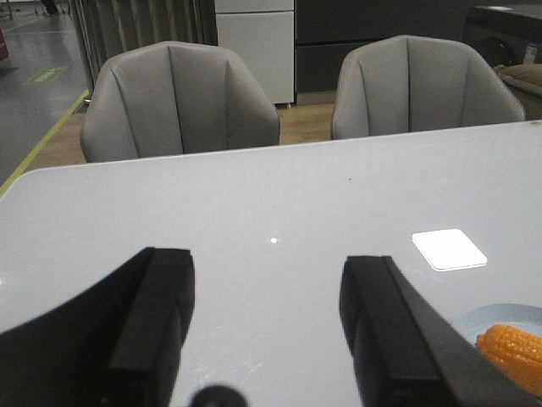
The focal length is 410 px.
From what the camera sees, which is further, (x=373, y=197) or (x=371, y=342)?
(x=373, y=197)

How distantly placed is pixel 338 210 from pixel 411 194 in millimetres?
136

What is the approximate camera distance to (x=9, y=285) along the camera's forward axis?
54.5cm

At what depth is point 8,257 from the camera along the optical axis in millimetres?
598

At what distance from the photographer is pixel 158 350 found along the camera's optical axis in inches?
3.06

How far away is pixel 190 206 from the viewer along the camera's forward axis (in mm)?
702

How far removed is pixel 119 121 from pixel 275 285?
70.5cm

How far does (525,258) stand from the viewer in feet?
1.812

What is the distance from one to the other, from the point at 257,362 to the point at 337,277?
0.157 meters

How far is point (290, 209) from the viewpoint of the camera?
0.679 metres

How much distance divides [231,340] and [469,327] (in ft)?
0.835

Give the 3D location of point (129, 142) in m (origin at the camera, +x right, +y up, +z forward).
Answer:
(-0.364, 0.109, 1.064)

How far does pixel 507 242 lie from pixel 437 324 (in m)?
0.581

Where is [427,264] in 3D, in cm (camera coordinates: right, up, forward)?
(20.4, -10.4, 54.8)

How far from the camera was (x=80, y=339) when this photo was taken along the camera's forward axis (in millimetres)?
71

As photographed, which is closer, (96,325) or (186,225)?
(96,325)

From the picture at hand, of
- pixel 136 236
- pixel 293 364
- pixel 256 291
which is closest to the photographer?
pixel 293 364

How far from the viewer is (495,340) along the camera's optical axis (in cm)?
38.8

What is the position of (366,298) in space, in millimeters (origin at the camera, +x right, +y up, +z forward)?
(21, -26, 94)

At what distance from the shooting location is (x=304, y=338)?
449mm

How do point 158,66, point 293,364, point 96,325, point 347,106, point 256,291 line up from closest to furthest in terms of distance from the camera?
1. point 96,325
2. point 293,364
3. point 256,291
4. point 347,106
5. point 158,66

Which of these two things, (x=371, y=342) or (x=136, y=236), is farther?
(x=136, y=236)

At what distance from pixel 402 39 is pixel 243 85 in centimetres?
44.4
